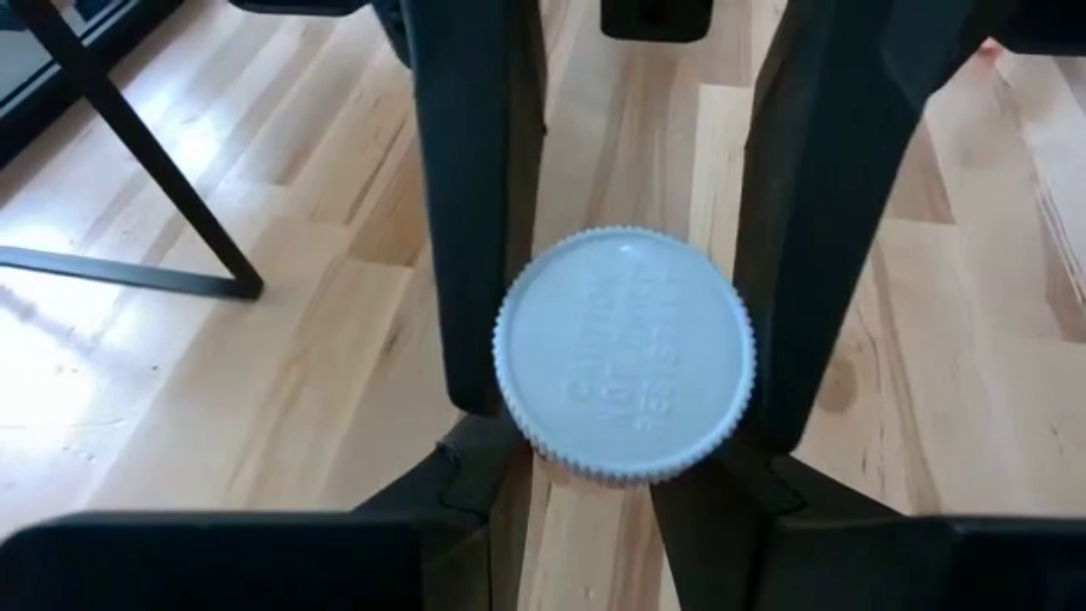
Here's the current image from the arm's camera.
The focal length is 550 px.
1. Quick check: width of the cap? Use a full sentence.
Side to side, the width of the cap is about 31 millimetres.
